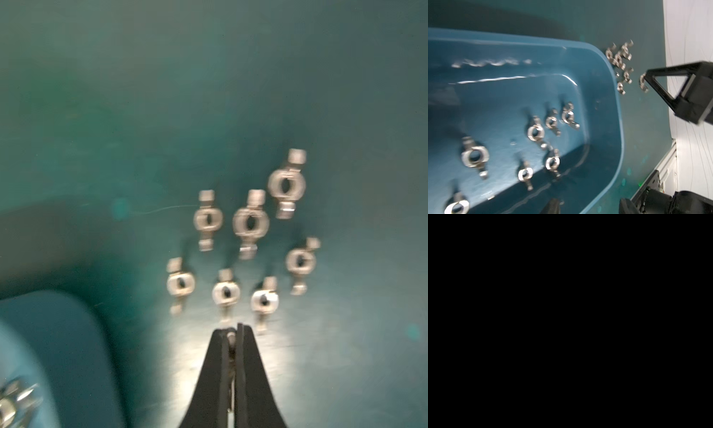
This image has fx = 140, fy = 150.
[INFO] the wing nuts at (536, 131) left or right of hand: Left
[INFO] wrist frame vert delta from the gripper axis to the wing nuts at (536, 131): 2mm up
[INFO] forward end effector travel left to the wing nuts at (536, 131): 94mm
